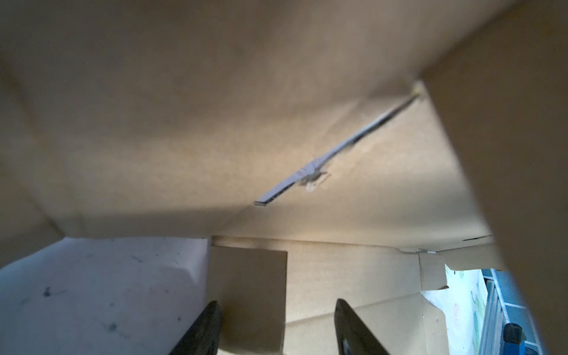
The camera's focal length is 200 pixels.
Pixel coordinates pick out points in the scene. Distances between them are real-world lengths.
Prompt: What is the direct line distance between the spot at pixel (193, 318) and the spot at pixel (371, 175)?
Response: approx. 4.1 in

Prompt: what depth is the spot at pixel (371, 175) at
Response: approx. 2.5 in

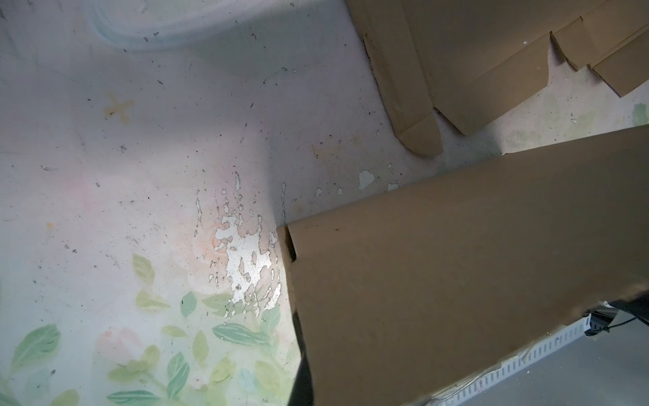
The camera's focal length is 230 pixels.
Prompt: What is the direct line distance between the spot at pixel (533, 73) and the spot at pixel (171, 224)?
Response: approx. 16.6 in

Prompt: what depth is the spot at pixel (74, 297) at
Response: approx. 8.6 in

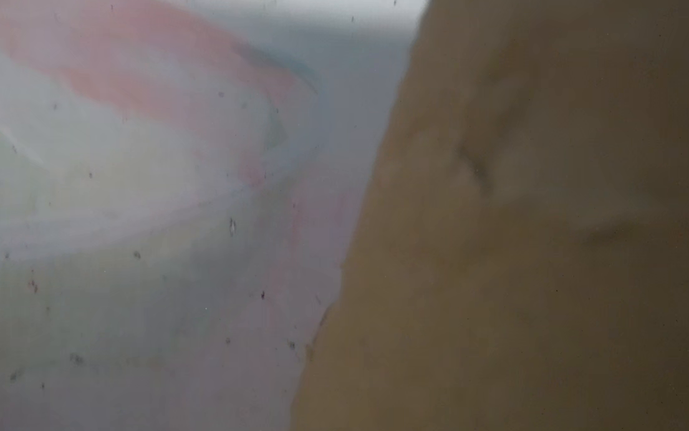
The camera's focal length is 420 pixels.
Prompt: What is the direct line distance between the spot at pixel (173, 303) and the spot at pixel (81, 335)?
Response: approx. 1.5 in

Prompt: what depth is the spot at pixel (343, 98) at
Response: approx. 11.0 in

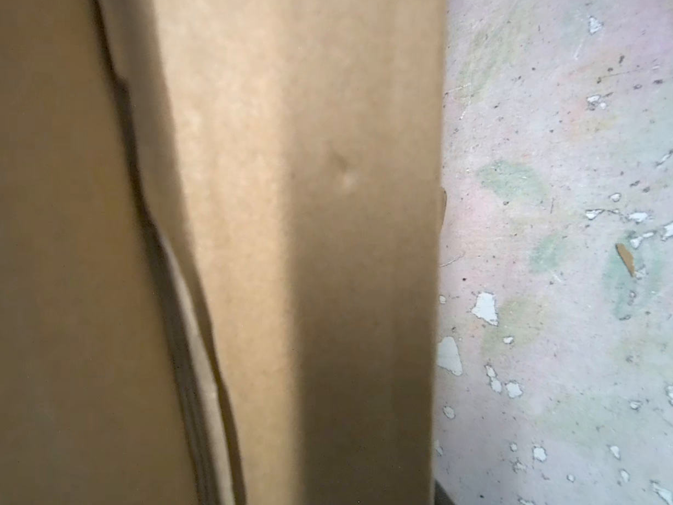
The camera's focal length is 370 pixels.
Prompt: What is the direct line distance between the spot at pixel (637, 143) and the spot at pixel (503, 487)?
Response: approx. 6.6 in

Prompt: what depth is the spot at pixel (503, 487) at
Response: approx. 7.8 in

